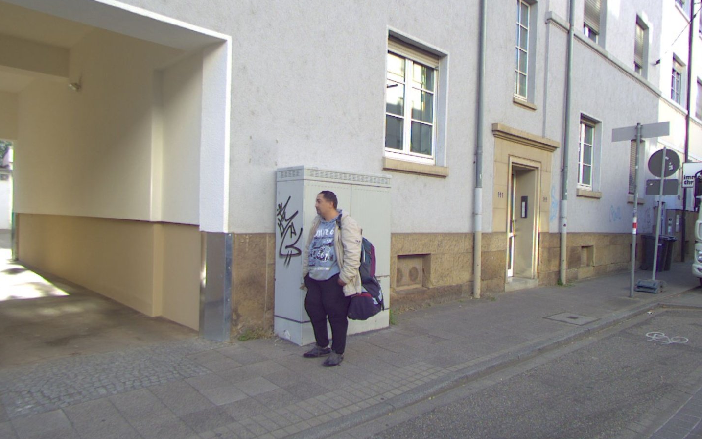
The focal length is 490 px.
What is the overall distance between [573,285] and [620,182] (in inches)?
188

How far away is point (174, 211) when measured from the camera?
5945mm

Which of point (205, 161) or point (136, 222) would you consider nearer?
point (205, 161)

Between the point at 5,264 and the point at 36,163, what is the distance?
2.52 metres

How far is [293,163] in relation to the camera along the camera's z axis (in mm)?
5671

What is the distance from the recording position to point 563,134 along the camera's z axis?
35.4 feet

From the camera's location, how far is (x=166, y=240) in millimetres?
6283

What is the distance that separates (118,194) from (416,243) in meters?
4.45

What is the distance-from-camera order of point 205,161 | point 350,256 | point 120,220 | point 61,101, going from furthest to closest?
point 61,101 > point 120,220 > point 205,161 > point 350,256

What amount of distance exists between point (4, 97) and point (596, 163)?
1516 centimetres

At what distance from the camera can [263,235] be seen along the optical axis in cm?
536

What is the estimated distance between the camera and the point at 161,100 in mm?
6224

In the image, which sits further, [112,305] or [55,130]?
[55,130]

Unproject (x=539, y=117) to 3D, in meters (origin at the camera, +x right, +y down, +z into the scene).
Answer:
(3.90, -2.02, 10.12)

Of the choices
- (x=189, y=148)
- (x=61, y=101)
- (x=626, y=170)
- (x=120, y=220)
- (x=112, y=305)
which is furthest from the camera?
(x=626, y=170)

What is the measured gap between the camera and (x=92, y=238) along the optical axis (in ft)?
26.6

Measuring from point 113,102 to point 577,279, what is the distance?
10063mm

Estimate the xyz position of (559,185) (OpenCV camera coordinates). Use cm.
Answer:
(459, -72, 1077)

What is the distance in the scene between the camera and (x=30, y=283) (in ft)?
27.6

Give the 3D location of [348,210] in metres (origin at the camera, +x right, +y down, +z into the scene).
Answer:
(-0.02, -0.08, 4.56)

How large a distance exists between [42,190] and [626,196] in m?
14.8

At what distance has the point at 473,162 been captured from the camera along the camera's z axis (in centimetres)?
829

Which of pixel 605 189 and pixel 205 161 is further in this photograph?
pixel 605 189
